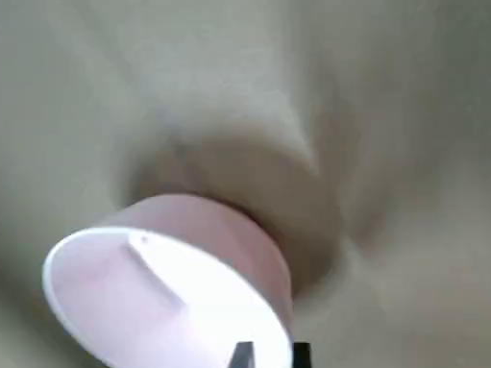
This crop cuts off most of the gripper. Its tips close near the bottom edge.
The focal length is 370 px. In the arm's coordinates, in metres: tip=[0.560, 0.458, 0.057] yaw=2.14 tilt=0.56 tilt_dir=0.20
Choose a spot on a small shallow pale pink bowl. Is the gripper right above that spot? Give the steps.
Small shallow pale pink bowl: pixel (158, 289)
Spot straight below the gripper: (301, 274)
Gap right in the image ~ -0.085 m
Gap up in the image ~ -0.022 m
Image right, in the arm's axes = (cos(yaw), sin(yaw)) = (cos(2.14), sin(2.14)) = (-0.539, 0.842)
Image up, in the arm's axes = (-sin(yaw), cos(yaw)) = (-0.842, -0.539)
Move = gap right * image right + gap up * image up = -0.085 * (-0.539, 0.842) + (-0.022) * (-0.842, -0.539) = (0.064, -0.060) m
Target = tip + move = (0.560, 0.458) + (0.064, -0.060) = (0.624, 0.398) m
Distance to move = sqrt(0.064**2 + (-0.060)**2) = 0.088 m
Lined up (within 0.02 m)? 0.088 >= 0.02, so no
